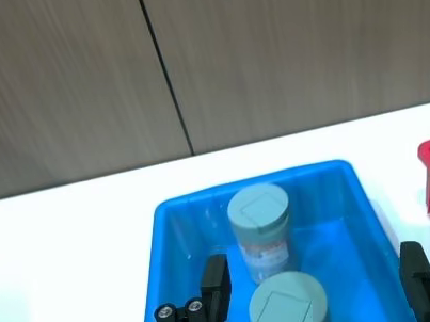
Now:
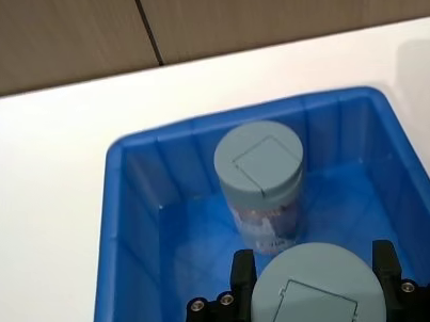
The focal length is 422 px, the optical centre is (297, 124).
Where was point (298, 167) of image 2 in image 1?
[284, 211]
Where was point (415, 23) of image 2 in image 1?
[392, 115]
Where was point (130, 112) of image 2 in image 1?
[169, 191]
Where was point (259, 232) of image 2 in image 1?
[260, 264]
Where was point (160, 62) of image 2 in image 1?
[192, 153]
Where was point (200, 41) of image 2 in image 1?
[222, 135]
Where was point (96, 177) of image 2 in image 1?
[142, 238]
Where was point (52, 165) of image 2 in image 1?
[110, 231]
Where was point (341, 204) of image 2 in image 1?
[326, 250]
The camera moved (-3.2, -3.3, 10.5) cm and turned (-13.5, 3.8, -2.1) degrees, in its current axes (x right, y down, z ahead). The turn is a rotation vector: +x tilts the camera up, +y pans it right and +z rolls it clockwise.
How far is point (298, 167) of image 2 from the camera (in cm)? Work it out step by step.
Same point in image 1: (284, 211)
Lens distortion: small
Without the rotation = (284, 211) rotated by (13.5, -3.8, 2.1) degrees = (255, 109)
Shift in y = 109 - 167 = -58 px
Pixels from centre = 109 - 124 = -15 px
Depth = (focal length * move down - pixels from centre * move ahead) / shift = (422 * (-3.3) - (-15) * 10.5) / (-58) = (-1392.6 - (-157.5)) / (-58) = -1235.1 / (-58) = 21.3 cm
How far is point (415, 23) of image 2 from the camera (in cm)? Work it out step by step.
Same point in image 1: (392, 115)
Lens distortion: small
Without the rotation = (392, 115) rotated by (13.5, -3.8, 2.1) degrees = (368, 17)
Shift in x = 368 - 415 = -47 px
Pixels from centre = 368 - 297 = 71 px
Depth = (focal length * move right - pixels from centre * move ahead) / shift = (422 * (-3.2) - 71 * 10.5) / (-47) = (-1350.4 - 745.5) / (-47) = -2095.9 / (-47) = 44.6 cm
